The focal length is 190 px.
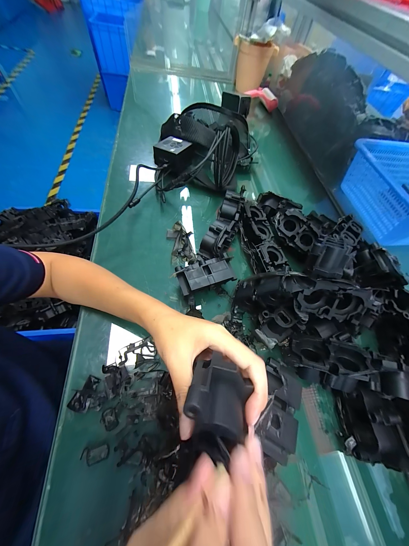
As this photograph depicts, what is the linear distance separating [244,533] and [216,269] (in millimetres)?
267

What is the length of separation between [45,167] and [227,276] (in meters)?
1.874

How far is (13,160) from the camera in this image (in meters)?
1.437

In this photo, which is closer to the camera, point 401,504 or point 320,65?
point 401,504

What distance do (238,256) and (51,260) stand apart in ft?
1.118

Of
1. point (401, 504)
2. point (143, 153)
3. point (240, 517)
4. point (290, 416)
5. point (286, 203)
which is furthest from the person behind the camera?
point (143, 153)

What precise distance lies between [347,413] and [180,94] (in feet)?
9.574

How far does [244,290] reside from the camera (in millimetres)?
314

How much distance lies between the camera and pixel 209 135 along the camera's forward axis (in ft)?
1.586

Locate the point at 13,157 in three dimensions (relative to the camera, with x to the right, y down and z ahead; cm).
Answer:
(-149.5, -90.4, 146.7)

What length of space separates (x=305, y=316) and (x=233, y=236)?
0.220 m

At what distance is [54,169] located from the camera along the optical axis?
1.417 metres

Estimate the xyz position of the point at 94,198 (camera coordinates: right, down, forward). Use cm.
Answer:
(-83.0, -56.7, 141.5)

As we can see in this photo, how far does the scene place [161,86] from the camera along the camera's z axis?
90.0 centimetres

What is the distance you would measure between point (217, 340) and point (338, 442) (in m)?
0.276

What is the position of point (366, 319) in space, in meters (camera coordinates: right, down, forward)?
(0.264, 0.076, 0.305)

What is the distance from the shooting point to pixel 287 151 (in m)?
0.797

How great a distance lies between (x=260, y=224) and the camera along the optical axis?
40.2 centimetres

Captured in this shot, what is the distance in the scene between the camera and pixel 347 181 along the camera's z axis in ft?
1.757

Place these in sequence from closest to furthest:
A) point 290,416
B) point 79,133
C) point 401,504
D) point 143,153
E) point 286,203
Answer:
1. point 290,416
2. point 401,504
3. point 286,203
4. point 143,153
5. point 79,133

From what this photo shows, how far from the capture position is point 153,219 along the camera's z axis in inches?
16.64

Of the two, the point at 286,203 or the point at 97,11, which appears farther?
the point at 97,11

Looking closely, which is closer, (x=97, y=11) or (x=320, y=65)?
(x=320, y=65)
